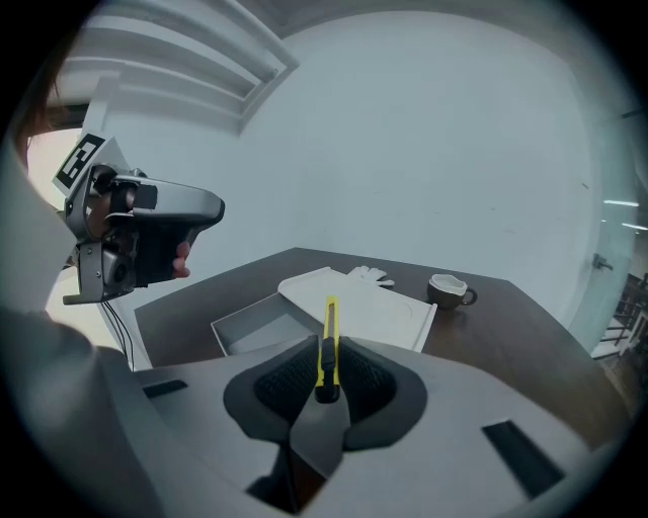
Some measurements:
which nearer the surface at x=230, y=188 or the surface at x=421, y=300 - The surface at x=421, y=300
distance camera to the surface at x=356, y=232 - 78.6 cm
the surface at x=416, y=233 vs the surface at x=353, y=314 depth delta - 44.2 cm
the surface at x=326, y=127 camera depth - 69.7 cm
